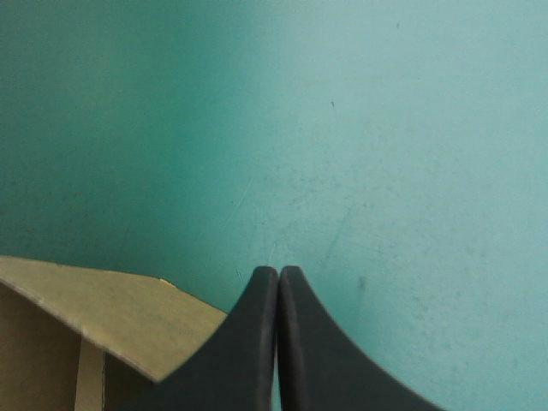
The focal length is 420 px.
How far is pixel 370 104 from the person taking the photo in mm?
352

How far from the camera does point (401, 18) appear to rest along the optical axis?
36.7 centimetres

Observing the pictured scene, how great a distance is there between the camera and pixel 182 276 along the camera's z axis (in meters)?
0.34

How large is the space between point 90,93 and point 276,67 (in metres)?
0.17

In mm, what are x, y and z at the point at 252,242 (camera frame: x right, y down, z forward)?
(-17, 46, 339)

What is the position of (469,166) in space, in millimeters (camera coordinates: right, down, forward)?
(152, -15, 330)

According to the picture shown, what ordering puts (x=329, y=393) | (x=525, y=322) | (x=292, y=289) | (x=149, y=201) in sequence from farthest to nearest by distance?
1. (x=149, y=201)
2. (x=525, y=322)
3. (x=292, y=289)
4. (x=329, y=393)

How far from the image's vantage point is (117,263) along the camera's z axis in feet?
1.15

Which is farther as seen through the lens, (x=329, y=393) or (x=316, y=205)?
(x=316, y=205)

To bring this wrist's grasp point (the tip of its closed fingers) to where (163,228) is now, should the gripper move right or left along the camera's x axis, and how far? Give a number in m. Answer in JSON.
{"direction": "left", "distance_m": 0.092}

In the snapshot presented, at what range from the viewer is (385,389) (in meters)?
0.07

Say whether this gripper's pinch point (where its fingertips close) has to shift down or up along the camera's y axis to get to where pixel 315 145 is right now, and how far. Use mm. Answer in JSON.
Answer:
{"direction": "up", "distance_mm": 65}

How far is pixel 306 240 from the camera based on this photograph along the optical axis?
33.3 centimetres

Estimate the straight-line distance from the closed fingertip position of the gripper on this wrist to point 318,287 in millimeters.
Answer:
209

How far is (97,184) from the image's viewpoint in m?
0.37

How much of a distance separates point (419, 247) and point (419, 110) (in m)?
0.11

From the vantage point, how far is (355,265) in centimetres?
32.4

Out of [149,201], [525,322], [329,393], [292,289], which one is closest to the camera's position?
[329,393]

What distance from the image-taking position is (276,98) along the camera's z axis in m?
0.36

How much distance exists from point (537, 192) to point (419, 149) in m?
0.09

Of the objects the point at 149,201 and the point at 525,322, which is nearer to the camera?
the point at 525,322

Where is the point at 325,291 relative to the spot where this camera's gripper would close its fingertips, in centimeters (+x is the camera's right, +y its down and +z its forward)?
(3.9, 4.8, 20.0)

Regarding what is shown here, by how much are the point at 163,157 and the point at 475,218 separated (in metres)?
0.26

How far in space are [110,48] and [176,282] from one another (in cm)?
22.7

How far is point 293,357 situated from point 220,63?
33.6cm

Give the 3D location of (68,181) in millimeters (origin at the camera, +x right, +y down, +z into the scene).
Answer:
(-179, -4, 373)

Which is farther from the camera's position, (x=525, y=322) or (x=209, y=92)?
(x=209, y=92)
